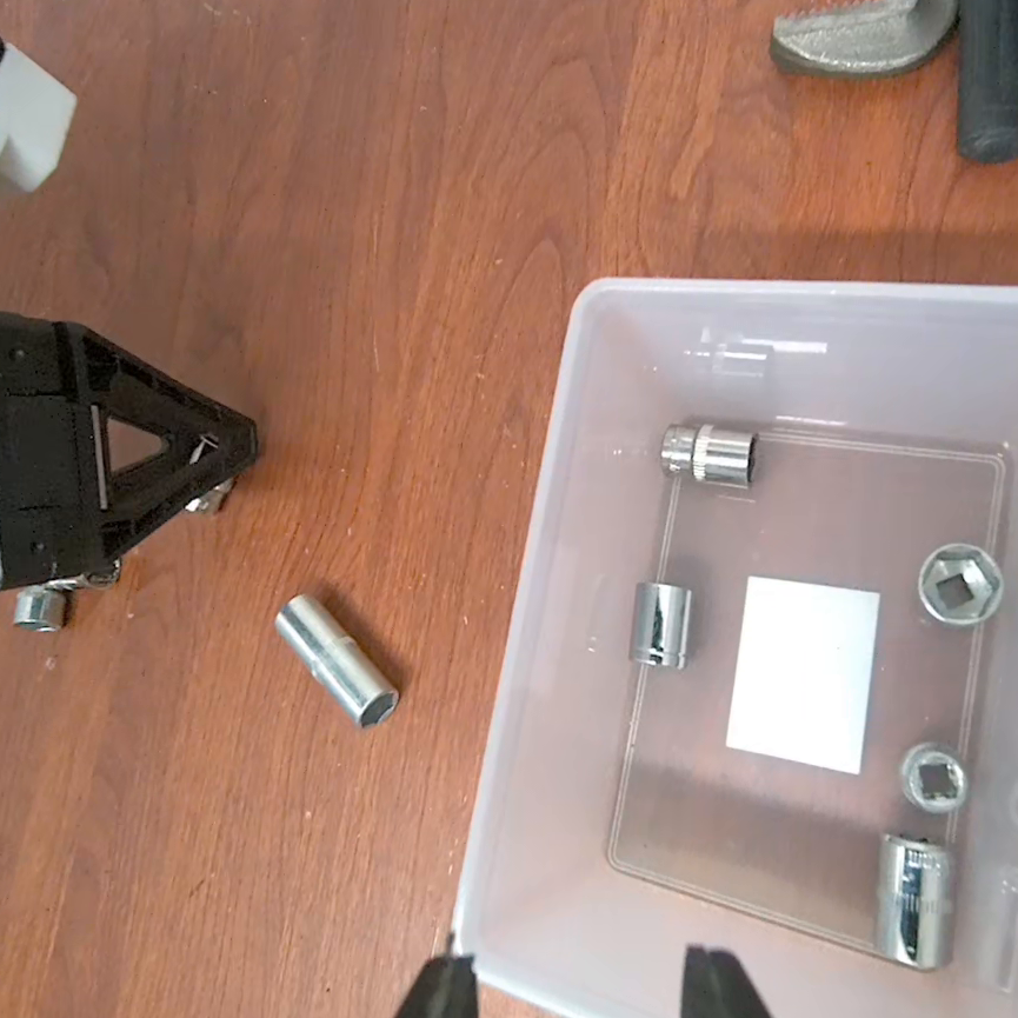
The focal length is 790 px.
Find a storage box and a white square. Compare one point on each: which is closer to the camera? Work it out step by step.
Storage box: pixel (932, 406), depth ~ 19.5 cm
White square: pixel (806, 627), depth ~ 21.9 cm
Compare the depths: 19.5 < 21.9
Closer to the camera: storage box
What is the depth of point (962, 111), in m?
0.22
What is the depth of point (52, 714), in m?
0.33
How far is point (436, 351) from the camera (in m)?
0.28
